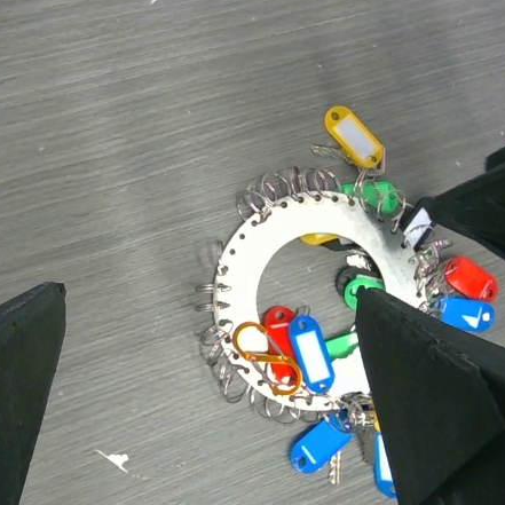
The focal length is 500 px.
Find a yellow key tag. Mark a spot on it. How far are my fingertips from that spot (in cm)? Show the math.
Where the fingertips would meet: pixel (209, 292), depth ≈ 14.9 cm
Yellow key tag: pixel (361, 144), depth ≈ 32.9 cm
Ahead = object depth - fingertip depth = 32.9 - 14.9 = 18.0 cm
Right of the fingertips ≈ 9.8 cm
Down from the fingertips ≈ -7.7 cm
Distance = √(ahead² + right² + down²) = √(18.0² + 9.8² + (-7.7)²) = 21.9 cm
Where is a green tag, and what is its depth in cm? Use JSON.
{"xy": [377, 189], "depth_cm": 33.2}
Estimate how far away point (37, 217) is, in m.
0.29
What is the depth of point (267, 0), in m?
0.33
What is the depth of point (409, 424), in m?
0.11
